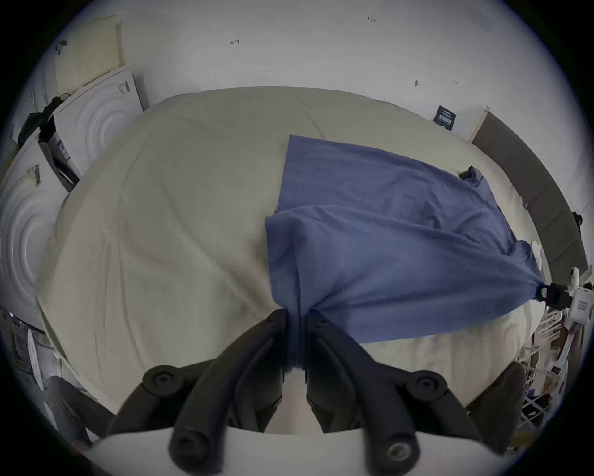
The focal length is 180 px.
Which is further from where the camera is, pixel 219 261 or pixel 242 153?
pixel 242 153

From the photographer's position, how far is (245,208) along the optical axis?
209 mm

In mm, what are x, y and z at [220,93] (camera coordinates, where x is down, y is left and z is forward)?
(-631, 336, 545)

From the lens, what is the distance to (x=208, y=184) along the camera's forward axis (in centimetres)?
22.8

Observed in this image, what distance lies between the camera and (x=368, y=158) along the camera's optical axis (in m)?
0.277

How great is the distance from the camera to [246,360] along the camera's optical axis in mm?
58

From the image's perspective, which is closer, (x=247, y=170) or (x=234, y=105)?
(x=247, y=170)

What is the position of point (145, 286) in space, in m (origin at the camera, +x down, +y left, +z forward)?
(0.056, 0.177, 0.149)

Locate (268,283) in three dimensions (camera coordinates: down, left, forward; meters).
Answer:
(0.044, 0.028, 0.166)

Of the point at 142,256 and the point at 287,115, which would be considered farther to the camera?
the point at 287,115

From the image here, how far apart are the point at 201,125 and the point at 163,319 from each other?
0.433 m

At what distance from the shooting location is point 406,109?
710 mm

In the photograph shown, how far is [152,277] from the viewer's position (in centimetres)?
15.6

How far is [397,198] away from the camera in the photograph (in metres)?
0.229

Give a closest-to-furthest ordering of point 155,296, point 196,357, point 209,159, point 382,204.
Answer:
point 196,357 < point 155,296 < point 382,204 < point 209,159

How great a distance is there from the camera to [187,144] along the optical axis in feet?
0.943

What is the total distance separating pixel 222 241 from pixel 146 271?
0.109 m

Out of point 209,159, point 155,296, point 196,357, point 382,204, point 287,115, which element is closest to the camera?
point 196,357

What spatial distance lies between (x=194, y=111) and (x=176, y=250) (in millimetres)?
523

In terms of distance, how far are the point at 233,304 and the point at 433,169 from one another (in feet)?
1.393

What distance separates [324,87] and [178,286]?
101.4 centimetres

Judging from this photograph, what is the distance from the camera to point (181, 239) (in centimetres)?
18.2

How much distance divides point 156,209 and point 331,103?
0.593m
